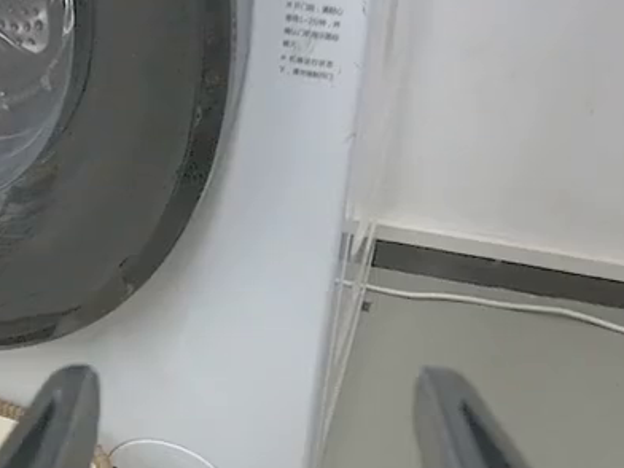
1. What's the z-distance of pixel (554, 24) from the camera in centimetres?
That's 92.4 cm.
2. What's the depth to the machine @ (260, 376) in centimetres?
Close to 53.9 cm.
3. I need the actual distance from the machine @ (260, 376) to pixel (43, 331), not the on-screen one. Use centimetres.
It's about 15.1 cm.
4. Compared with pixel (43, 331), is pixel (425, 139) closer to the camera?
no
5. What's the distance to pixel (155, 66) from the camera position in centimetres?
Depth: 40.6 cm.
6. What's the straight distance from pixel (155, 66) over to pixel (554, 24) in centimetres?
Roughly 63.7 cm.
7. So is pixel (309, 285) further from the camera than 80 cm, would you say?
no
8. Estimate the distance that separates pixel (309, 285) and pixel (572, 247). Use centimetres.
I'd say 64.1 cm.
